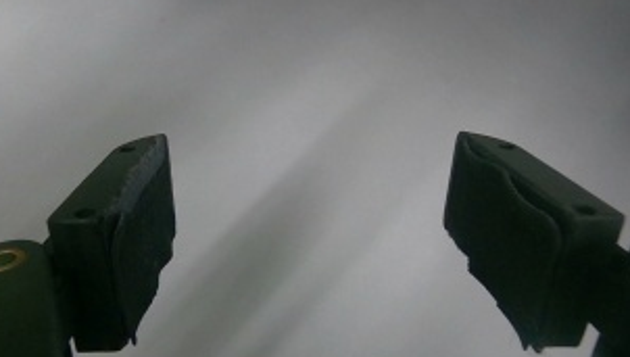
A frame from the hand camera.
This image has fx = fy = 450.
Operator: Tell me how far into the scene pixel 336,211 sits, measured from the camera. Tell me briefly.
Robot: Approximately 15.9 centimeters.
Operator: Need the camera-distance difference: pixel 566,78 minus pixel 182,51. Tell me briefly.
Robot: Roughly 2.8 centimeters farther from the camera.
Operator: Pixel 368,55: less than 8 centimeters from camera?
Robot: No
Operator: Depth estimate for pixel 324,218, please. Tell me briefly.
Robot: Around 15.8 centimeters.
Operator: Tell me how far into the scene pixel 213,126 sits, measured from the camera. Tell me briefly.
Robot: Approximately 15.6 centimeters.
